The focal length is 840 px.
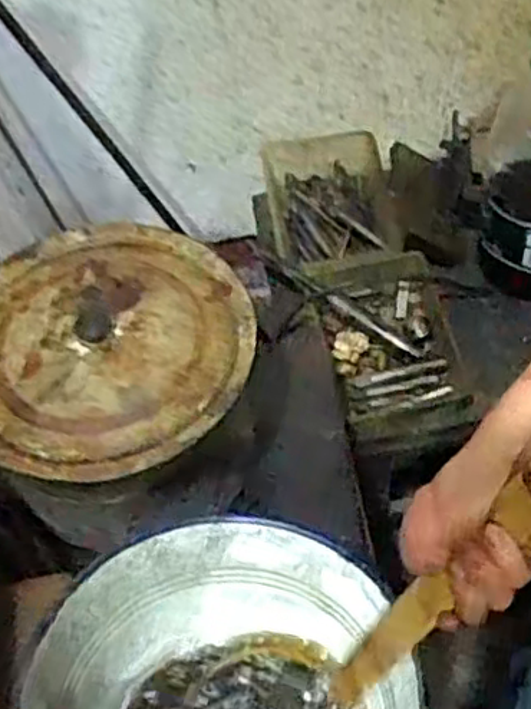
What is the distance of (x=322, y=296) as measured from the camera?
1.17 metres

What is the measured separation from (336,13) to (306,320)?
490 mm

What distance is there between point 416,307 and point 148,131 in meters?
0.54

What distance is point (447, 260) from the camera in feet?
4.09

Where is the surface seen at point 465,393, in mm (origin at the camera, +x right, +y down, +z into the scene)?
(269, 54, 1106)

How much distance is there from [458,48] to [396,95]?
12.6 cm

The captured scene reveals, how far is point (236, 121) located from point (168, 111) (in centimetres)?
11.3

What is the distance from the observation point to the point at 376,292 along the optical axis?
1.20 metres

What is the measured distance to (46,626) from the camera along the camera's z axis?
525 millimetres

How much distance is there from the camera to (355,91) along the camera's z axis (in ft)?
4.75

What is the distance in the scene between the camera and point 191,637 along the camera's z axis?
64.9 cm

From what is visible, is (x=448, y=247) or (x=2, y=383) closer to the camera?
(x=2, y=383)

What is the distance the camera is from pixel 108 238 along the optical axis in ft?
2.66

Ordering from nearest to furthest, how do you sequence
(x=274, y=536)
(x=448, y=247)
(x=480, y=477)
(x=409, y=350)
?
(x=480, y=477) < (x=274, y=536) < (x=409, y=350) < (x=448, y=247)

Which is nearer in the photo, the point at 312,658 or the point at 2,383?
the point at 312,658

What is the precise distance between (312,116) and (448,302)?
44.8 cm

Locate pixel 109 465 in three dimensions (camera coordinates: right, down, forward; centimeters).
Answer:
(-11.8, 8.9, 66.8)

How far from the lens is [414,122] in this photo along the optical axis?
1.50m

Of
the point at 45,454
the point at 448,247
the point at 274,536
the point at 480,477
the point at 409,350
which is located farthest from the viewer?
the point at 448,247

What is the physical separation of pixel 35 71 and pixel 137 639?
949mm

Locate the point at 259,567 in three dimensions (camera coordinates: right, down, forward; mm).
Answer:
(-4, 155, 601)

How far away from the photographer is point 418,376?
3.646 feet

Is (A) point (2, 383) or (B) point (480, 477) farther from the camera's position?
(A) point (2, 383)
